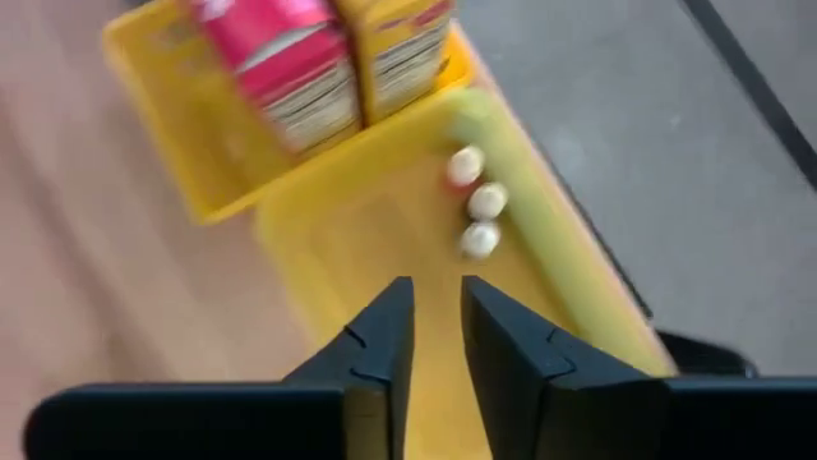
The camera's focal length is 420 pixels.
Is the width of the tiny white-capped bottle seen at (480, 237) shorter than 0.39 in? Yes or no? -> No.
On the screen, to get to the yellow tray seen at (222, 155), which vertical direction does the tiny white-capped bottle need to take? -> Up.
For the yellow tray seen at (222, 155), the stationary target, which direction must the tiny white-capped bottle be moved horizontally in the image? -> Left.
